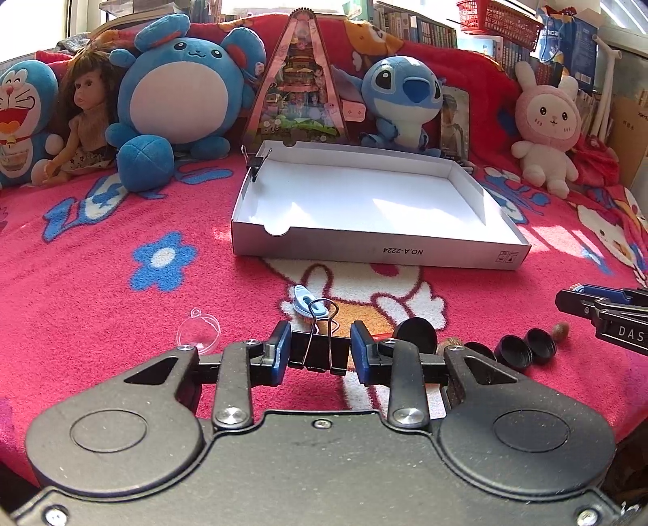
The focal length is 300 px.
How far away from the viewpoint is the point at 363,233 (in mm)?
244

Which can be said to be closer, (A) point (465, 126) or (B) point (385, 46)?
(B) point (385, 46)

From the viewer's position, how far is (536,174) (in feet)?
1.619

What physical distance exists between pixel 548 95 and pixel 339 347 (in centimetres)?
67.7

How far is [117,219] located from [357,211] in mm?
272

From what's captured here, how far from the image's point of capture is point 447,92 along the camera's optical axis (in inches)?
20.15

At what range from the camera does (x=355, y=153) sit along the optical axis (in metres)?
0.425

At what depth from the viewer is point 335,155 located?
1.398 ft

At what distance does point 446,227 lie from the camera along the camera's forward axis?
1.091ft

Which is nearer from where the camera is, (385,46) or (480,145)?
(385,46)

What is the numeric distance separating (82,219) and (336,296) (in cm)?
30.3

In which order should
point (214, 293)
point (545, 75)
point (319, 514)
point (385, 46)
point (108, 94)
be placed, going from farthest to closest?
point (545, 75) → point (385, 46) → point (108, 94) → point (214, 293) → point (319, 514)

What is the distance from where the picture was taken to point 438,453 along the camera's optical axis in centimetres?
4.7

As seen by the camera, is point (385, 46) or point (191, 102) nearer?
point (191, 102)

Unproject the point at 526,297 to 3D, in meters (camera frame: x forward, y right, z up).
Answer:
(0.254, 0.208, -0.043)

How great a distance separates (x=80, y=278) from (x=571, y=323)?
47.2 cm

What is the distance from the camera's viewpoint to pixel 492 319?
0.747ft

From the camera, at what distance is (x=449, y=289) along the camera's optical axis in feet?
0.826

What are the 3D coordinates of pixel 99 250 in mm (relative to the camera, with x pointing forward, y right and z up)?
(238, -217, 4)

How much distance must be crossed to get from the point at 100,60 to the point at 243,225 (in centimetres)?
38.2

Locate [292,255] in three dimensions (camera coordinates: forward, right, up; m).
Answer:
(0.256, -0.025, -0.001)

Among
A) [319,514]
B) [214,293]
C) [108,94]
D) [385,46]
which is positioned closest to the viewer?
[319,514]

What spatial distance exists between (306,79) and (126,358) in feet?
1.442
